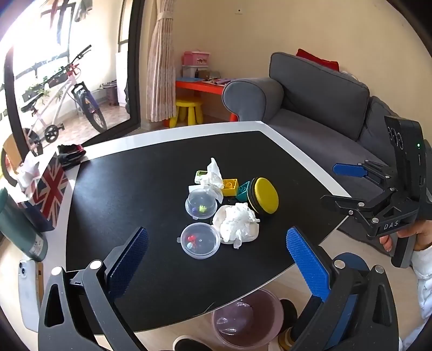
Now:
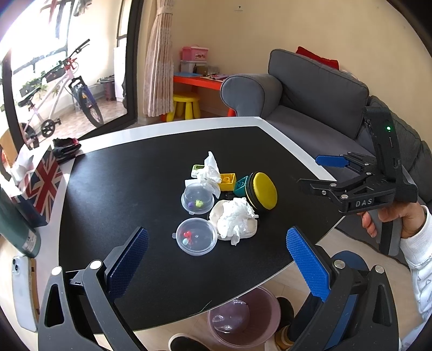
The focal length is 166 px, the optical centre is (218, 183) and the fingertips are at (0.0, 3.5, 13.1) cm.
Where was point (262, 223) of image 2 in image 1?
[264, 226]
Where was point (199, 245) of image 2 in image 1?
[203, 249]
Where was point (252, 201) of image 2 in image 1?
[254, 206]
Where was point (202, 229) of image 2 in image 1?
[205, 233]
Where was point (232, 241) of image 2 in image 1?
[234, 244]
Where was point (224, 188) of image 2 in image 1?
[227, 193]
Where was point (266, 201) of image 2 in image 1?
[267, 206]
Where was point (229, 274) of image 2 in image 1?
[232, 276]
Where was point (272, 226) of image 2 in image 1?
[274, 229]
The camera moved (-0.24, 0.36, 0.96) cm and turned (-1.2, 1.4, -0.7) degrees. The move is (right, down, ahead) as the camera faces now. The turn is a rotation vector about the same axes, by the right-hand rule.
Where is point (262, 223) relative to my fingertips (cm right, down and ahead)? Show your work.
In image 1: (264, 226)
Lens distortion: small
Corrected for the turn = (264, 226) rotated by (1.2, -1.4, 0.7) degrees = (259, 223)
Parallax in x = 259 - 262 = -3 px, too small to triangulate
Depth ~ 29.3 cm
Right of the camera ~ 8.3 cm
Down from the camera ~ 7.3 cm
From the fingertips = (right, down, depth) - fingertips = (8.3, 7.3, 29.3) - (0.0, 3.5, 13.1) = (8.3, 3.8, 16.2) cm
Would the fingertips close on that exact spot? no
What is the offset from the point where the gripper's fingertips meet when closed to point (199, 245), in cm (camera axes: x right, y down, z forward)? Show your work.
In image 1: (203, 249)
Lens distortion: small
Corrected for the turn = (203, 249) rotated by (1.2, -1.4, 0.7) degrees = (198, 245)
Parallax in x = 198 - 199 = -1 px, too small to triangulate
Depth ~ 23.6 cm
Right of the camera ~ -2.8 cm
Down from the camera ~ 9.3 cm
From the fingertips = (right, down, depth) - fingertips = (-2.8, 9.3, 23.6) - (0.0, 3.5, 13.1) = (-2.8, 5.8, 10.5) cm
Would the fingertips close on that exact spot? no
